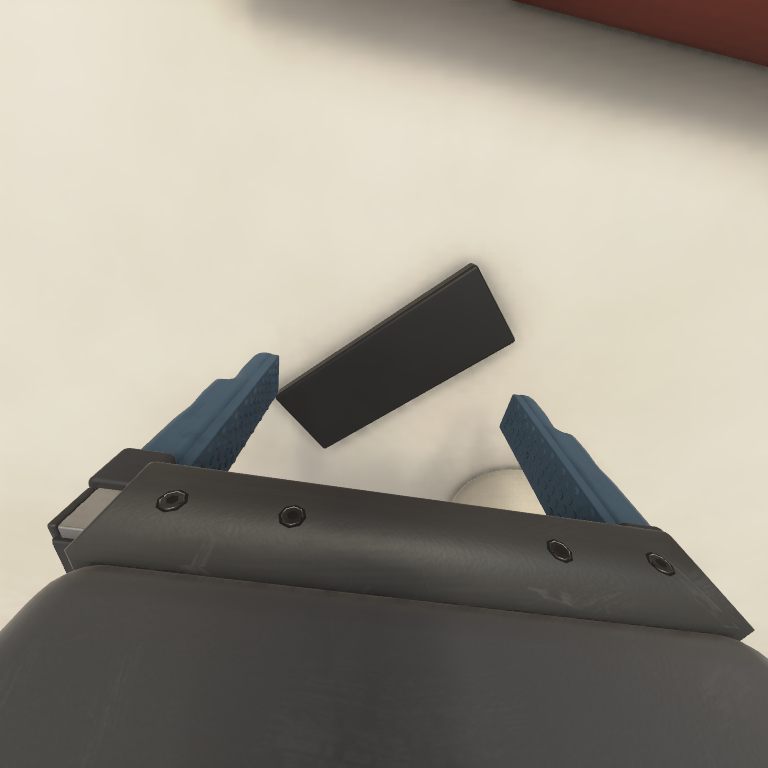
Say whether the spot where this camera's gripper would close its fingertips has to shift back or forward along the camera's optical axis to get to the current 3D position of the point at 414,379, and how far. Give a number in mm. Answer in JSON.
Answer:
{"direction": "forward", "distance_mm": 37}

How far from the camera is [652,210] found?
0.158 metres

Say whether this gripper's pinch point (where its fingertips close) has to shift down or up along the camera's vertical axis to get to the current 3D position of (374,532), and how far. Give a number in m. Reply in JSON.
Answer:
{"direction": "down", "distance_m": 0.022}

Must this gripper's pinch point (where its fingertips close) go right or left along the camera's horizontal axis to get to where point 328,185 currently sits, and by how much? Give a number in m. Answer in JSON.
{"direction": "left", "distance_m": 0.033}

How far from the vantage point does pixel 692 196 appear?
0.508ft

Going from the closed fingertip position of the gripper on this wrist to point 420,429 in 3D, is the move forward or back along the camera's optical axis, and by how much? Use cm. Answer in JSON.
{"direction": "forward", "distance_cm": 6.8}

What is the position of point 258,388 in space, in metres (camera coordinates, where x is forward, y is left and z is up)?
(0.122, 0.048, -0.002)

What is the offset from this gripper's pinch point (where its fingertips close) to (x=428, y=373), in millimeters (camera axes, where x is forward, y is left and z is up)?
(35, -21, 10)

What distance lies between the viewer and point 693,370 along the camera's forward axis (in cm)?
19.8

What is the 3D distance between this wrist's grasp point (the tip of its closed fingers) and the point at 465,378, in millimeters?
68

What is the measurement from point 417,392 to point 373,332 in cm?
4.6

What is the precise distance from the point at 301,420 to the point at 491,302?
0.439 ft

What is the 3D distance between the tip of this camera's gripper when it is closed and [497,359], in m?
0.080

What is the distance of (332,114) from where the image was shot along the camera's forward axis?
0.464 feet

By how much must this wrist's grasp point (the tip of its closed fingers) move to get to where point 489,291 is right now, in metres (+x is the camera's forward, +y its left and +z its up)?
(0.013, -0.050, 0.053)

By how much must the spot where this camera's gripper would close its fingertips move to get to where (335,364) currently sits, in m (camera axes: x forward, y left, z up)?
(0.033, 0.034, 0.016)

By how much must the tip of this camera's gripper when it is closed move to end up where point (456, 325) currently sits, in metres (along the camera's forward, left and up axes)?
(0.021, -0.034, 0.036)

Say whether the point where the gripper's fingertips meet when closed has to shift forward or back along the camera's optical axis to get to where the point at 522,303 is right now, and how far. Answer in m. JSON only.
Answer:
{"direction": "forward", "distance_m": 0.027}

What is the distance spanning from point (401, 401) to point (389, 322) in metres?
0.051

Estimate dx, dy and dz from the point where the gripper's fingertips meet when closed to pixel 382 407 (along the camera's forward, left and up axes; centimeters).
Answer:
(4.6, 0.6, -1.1)
